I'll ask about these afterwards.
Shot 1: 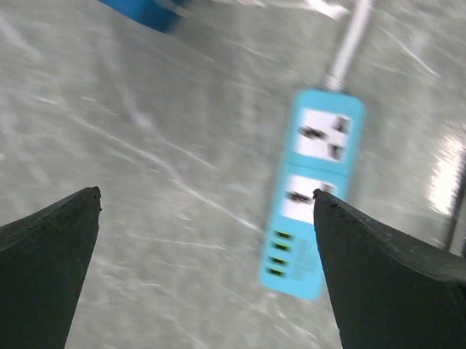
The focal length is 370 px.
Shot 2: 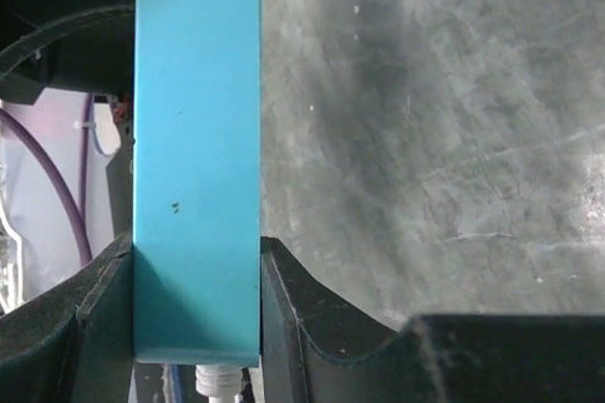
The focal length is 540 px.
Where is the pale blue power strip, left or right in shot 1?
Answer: right
